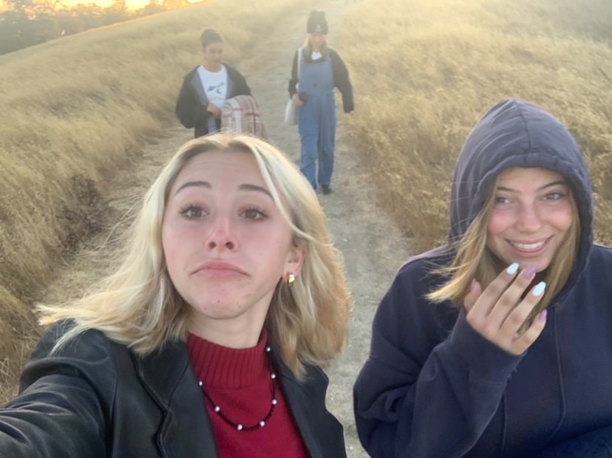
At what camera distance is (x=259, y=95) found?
39.4 feet

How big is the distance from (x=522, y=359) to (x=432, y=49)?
1210cm

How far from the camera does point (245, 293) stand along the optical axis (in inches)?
57.9

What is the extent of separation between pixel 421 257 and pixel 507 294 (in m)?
0.42

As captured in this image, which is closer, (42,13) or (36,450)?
(36,450)

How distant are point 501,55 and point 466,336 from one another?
11988mm

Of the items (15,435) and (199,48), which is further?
(199,48)

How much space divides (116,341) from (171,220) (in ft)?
1.20

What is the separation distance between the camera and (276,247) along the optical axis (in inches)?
62.1

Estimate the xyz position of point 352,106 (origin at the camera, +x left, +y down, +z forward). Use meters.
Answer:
(-0.54, -1.45, 6.46)

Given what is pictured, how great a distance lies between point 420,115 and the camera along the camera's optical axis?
25.8 feet

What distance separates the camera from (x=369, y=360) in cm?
185

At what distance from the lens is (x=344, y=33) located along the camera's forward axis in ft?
55.9

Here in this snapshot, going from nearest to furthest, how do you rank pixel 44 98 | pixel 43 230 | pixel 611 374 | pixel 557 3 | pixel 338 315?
pixel 611 374
pixel 338 315
pixel 43 230
pixel 44 98
pixel 557 3

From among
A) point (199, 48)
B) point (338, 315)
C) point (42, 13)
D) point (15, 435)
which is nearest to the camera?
point (15, 435)

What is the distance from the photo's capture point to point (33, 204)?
5.52 m

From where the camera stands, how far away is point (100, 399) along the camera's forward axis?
4.11 ft

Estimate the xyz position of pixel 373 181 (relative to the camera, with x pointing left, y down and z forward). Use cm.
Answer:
(-83, -59, 674)

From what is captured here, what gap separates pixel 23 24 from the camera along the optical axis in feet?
108

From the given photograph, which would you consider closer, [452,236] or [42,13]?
[452,236]

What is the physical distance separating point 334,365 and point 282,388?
6.93 feet

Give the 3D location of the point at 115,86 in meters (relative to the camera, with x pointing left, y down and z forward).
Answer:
(3.83, -2.86, 11.03)

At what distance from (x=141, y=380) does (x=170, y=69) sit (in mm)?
12596
